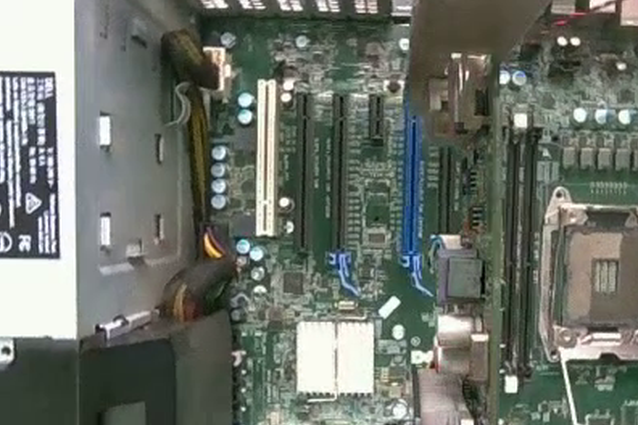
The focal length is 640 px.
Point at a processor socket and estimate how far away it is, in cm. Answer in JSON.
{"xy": [604, 277], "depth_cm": 37.4}
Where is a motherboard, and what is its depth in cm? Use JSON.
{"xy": [347, 208], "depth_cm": 36.5}
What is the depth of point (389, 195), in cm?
36.7
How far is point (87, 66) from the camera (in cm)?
22.8
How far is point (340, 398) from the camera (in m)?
0.372
